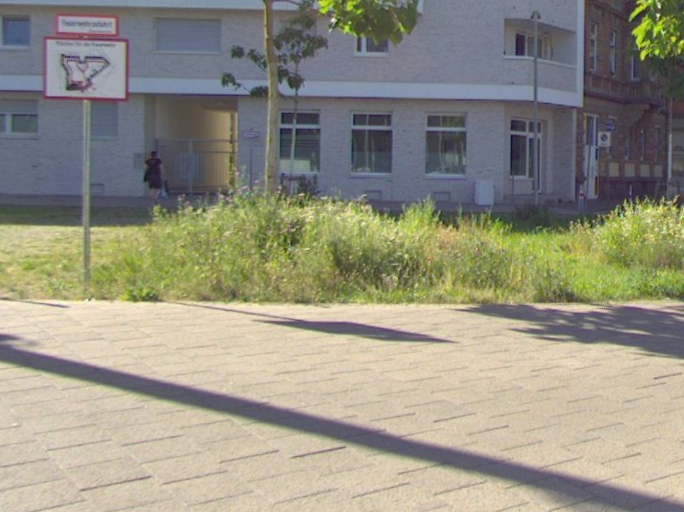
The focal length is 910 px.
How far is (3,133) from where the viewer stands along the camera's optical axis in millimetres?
37648

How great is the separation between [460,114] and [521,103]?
260 cm

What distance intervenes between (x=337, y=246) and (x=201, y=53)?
26615 millimetres

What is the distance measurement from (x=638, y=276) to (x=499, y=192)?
79.8 feet

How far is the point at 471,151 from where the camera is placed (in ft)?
112

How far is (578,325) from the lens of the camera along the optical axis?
25.3 feet

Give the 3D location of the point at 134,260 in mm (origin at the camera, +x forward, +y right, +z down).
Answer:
(10386, -2105, 30)

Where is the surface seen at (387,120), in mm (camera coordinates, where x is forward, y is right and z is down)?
(34940, 1730, -4932)

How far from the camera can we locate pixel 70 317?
8026mm

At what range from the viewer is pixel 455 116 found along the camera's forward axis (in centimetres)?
3444

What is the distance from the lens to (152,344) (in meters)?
7.01

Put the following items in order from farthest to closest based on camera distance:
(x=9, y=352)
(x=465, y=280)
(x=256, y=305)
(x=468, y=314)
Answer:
(x=465, y=280) > (x=256, y=305) > (x=468, y=314) > (x=9, y=352)

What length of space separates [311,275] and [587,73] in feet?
97.8

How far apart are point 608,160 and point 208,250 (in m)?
32.4

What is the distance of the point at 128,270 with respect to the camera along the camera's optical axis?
34.3 ft

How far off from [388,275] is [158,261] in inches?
99.7

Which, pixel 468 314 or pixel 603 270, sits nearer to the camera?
pixel 468 314

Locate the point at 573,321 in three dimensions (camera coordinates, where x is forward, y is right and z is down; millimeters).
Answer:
(7805, 1996, 563)

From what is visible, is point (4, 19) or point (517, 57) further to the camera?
point (4, 19)

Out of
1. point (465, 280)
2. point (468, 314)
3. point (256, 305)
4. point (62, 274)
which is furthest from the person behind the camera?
point (62, 274)

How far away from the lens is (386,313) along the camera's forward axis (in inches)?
321

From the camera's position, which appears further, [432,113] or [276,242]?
[432,113]

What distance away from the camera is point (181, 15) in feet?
116
